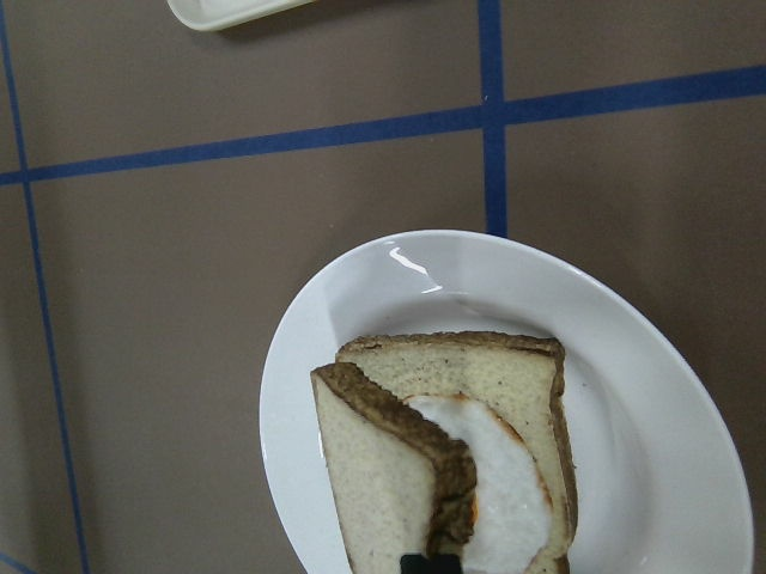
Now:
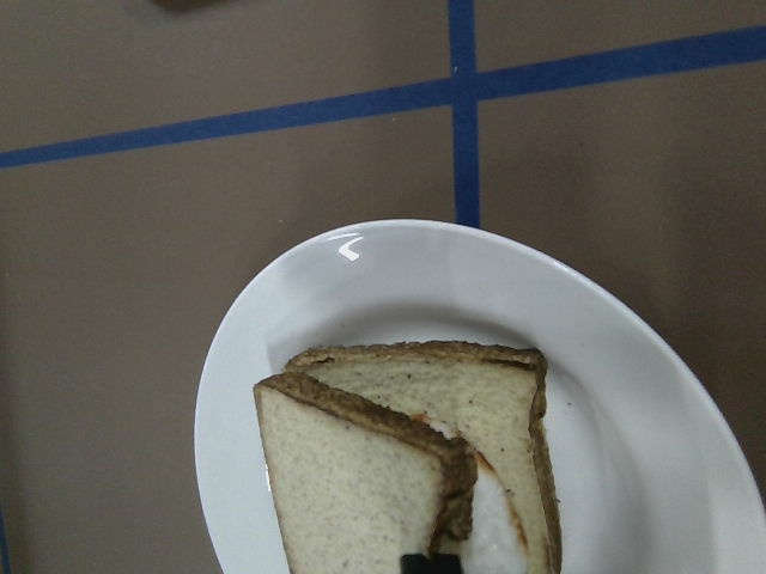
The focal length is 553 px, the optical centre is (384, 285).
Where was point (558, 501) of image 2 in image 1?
[574, 467]
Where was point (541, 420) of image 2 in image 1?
[560, 398]
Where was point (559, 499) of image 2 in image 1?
[575, 465]
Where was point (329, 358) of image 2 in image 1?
[377, 344]
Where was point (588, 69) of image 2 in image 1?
[600, 100]
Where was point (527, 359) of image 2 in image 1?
[547, 347]
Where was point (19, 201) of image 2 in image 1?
[94, 206]
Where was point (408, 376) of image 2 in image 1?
[446, 361]
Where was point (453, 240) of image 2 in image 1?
[484, 248]
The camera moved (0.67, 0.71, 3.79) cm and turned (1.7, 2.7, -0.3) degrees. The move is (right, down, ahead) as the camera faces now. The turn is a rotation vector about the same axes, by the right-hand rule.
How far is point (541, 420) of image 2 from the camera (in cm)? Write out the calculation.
Same point in image 1: (560, 398)
Lens distortion: small
Without the rotation = (560, 398) rotated by (-1.7, -2.7, 0.3) degrees = (532, 414)
Disparity in x = 532 − 541 = -9 px, too small to triangulate
Estimated depth ≈ 20.4 cm
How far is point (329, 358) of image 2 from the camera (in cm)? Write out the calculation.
Same point in image 1: (377, 344)
Lens distortion: small
Without the rotation = (377, 344) rotated by (-1.7, -2.7, 0.3) degrees = (350, 361)
Disparity in x = 350 − 329 = 21 px
Pixels from centre = 350 − 384 = -34 px
Depth = (focal length × move right − pixels from centre × move ahead) ÷ disparity = (553 × 0.67 − (-34) × 3.79) ÷ 21 = (370.51 − (-128.86)) ÷ 21 = 499.37 ÷ 21 = 23.8 cm
